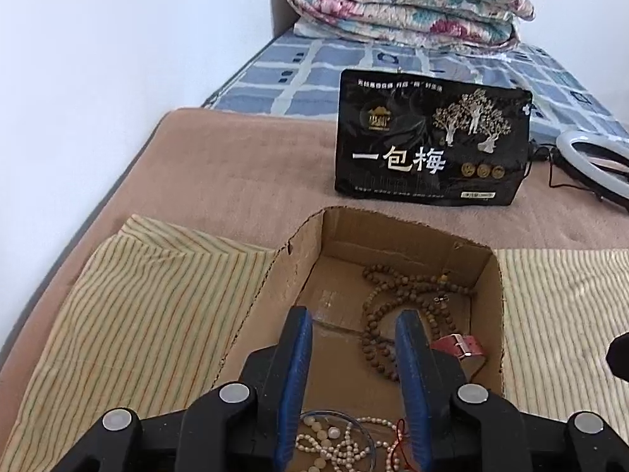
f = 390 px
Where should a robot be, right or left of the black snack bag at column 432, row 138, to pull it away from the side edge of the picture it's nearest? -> left
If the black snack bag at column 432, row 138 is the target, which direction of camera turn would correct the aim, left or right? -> right
